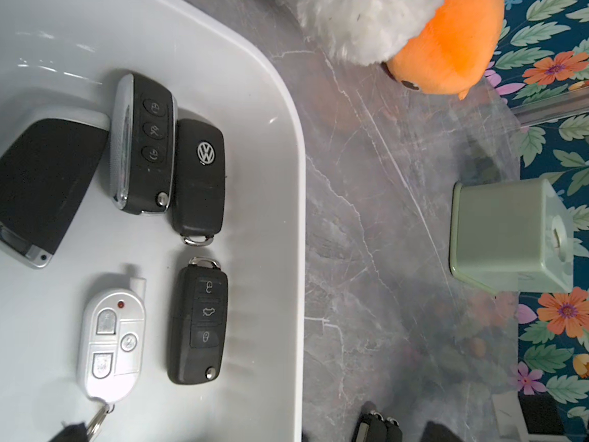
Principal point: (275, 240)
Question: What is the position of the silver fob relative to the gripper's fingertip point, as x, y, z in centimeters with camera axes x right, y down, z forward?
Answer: [-7.6, -0.5, 7.9]

